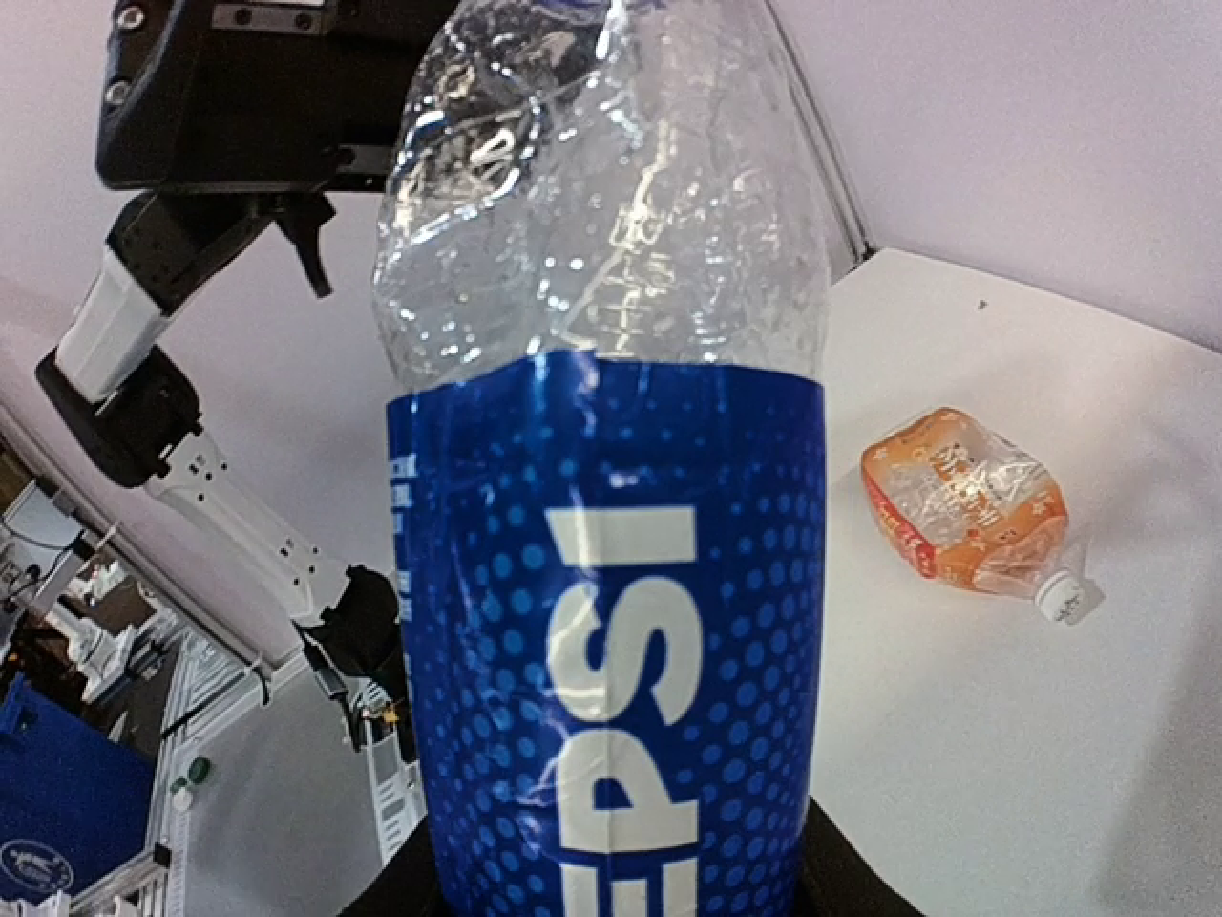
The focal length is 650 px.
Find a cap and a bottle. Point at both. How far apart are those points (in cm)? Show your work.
Cap: at (1058, 600), depth: about 32.8 cm
Bottle: at (600, 281), depth: about 6.1 cm
Offset in the image plane: about 29.3 cm
Depth offset = 32.8 - 6.1 = 26.7 cm
Distance = sqrt(offset in the image plane^2 + depth offset^2) = sqrt(29.3^2 + 26.7^2) = 39.6 cm
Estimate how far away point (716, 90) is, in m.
0.065
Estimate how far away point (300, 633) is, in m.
0.529
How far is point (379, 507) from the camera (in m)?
0.765
